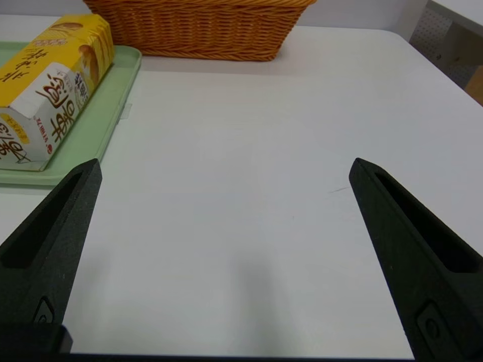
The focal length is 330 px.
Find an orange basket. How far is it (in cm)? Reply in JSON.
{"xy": [208, 29], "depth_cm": 40.7}
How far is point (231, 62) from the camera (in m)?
0.443
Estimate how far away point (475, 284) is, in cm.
6.8
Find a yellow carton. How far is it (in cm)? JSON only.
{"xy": [15, 116], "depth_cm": 23.0}
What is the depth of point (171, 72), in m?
0.415
